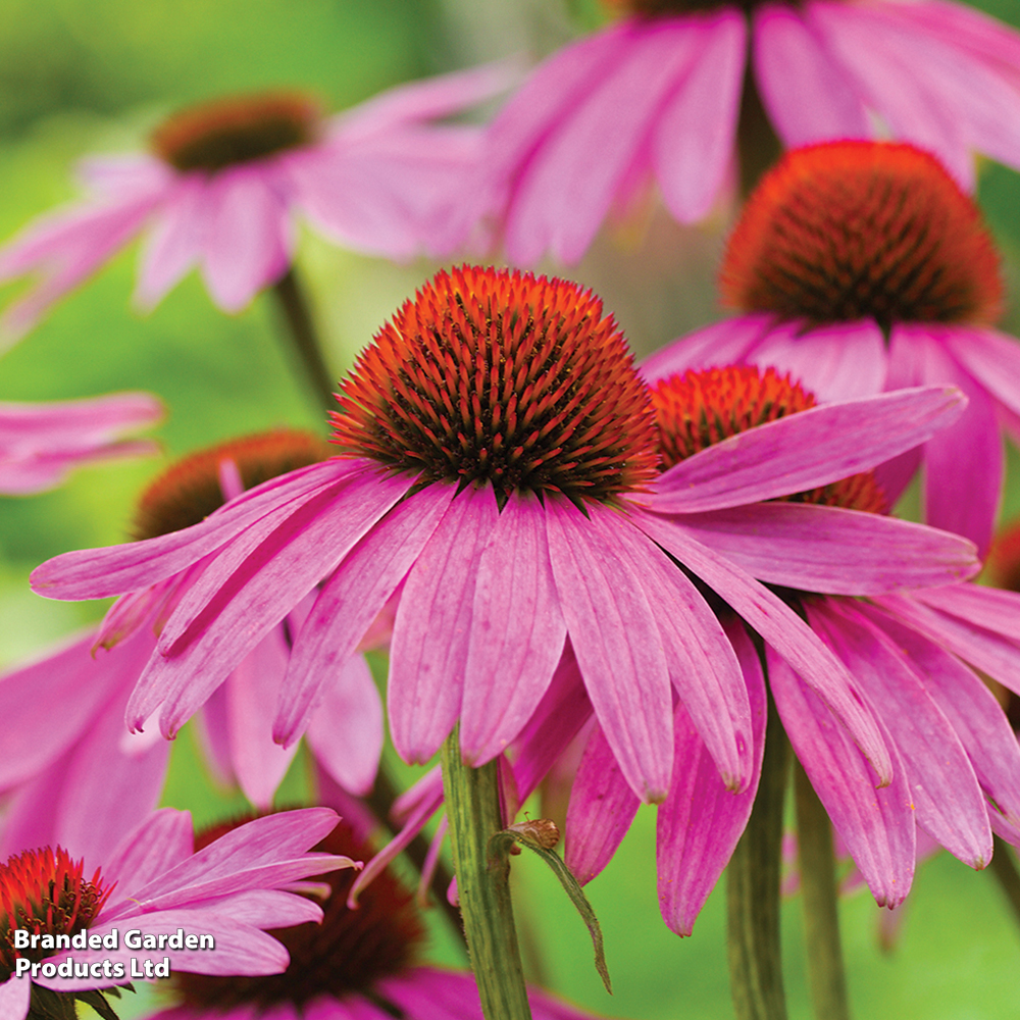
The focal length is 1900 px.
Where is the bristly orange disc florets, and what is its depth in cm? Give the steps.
Pixel: (501, 389)
Edge pixels: (354, 370), (651, 410)
Size in the image = sqrt((651 - 354)**2 + (410 - 370)**2) = 300 px
True size ~ 3.3 cm
Distance = focal length * true size / size in the image = 1900 * 3.3 / 300 = 20.9 cm
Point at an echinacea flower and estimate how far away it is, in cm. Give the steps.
Pixel: (518, 539)
Edge pixels: (40, 567), (961, 539)
Size in the image = sqrt((961 - 40)**2 + (567 - 539)**2) = 921 px
True size ~ 9.6 cm
Distance = focal length * true size / size in the image = 1900 * 9.6 / 921 = 19.8 cm
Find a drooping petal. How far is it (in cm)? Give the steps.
Pixel: (177, 544)
Edge pixels: (37, 593), (361, 464)
Size in the image = sqrt((361 - 37)**2 + (593 - 464)**2) = 349 px
True size ~ 3.7 cm
Distance = focal length * true size / size in the image = 1900 * 3.7 / 349 = 20.1 cm
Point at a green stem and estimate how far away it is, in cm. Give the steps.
Pixel: (304, 337)
Edge pixels: (283, 275), (330, 410)
Size in the image = sqrt((330 - 283)**2 + (410 - 275)**2) = 143 px
True size ~ 2.7 cm
Distance = focal length * true size / size in the image = 1900 * 2.7 / 143 = 35.9 cm
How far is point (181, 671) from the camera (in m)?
0.187
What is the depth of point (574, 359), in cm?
21.5
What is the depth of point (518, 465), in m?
0.207
